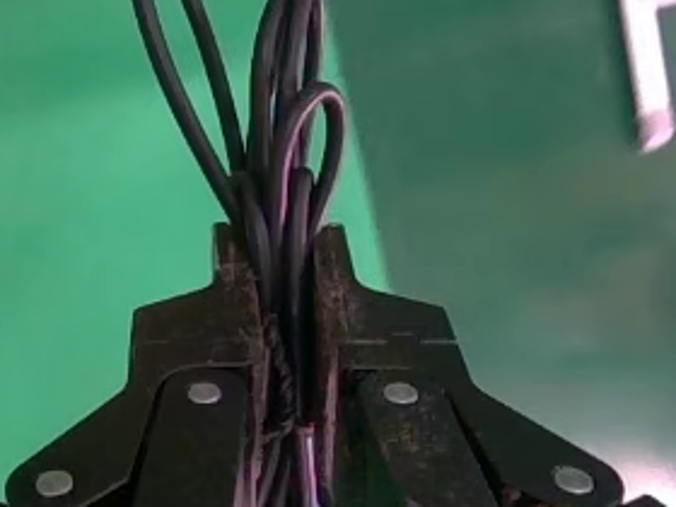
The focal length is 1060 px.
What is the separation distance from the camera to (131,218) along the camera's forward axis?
0.402 metres

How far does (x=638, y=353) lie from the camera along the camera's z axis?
1.659m

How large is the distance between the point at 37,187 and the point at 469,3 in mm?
1182

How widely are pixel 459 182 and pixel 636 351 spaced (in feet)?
1.394

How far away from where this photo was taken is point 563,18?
62.61 inches

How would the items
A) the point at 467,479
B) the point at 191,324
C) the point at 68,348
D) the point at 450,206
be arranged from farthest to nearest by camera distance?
1. the point at 450,206
2. the point at 68,348
3. the point at 191,324
4. the point at 467,479

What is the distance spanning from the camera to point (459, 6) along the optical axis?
57.69 inches

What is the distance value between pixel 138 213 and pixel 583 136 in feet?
4.223

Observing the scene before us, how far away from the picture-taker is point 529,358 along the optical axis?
1.520 metres

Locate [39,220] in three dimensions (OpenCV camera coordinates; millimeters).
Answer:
(-110, -12, 379)

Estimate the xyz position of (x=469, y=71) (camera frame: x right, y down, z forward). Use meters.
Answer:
(0.175, -0.250, 1.474)

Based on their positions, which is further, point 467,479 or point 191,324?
point 191,324

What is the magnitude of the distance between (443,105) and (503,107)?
0.373 feet

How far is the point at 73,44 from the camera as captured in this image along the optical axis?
387mm

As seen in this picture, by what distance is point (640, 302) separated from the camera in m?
1.668

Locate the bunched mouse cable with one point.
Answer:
(266, 109)

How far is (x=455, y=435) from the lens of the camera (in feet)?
0.355

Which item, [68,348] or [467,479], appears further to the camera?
[68,348]
